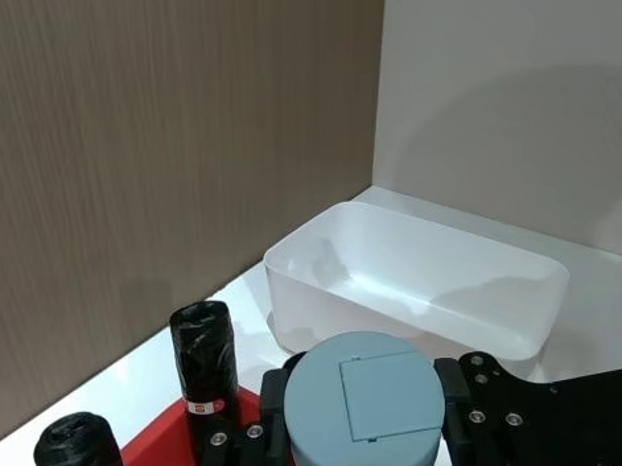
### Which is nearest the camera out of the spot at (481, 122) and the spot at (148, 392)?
spot at (148, 392)

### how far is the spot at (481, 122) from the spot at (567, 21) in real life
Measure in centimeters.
19.4

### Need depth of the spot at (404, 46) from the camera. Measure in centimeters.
86.1

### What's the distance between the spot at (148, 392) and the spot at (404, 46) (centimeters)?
65.6

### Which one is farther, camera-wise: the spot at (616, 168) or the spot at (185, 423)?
spot at (616, 168)

